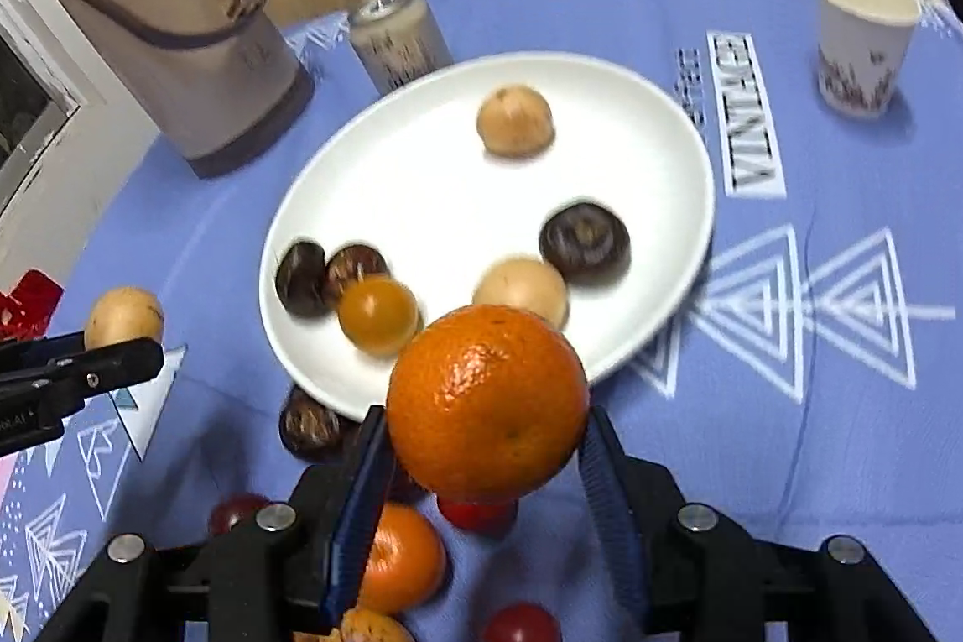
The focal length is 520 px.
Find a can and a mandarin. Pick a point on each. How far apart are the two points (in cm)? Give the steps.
Can: at (397, 37), depth ~ 33.2 cm
Mandarin: at (490, 393), depth ~ 10.0 cm
Difference in the image plane ~ 21.1 cm
Depth difference = 33.2 - 10.0 = 23.2 cm
Straight-line distance = sqrt(difference in the image plane**2 + depth difference**2) = sqrt(21.1**2 + 23.2**2) = 31.4 cm
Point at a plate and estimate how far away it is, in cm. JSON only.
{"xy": [406, 180], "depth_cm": 33.6}
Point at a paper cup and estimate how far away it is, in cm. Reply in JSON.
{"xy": [849, 86], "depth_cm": 24.4}
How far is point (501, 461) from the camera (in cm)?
10.0
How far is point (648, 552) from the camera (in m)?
0.067
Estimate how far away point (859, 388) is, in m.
0.184
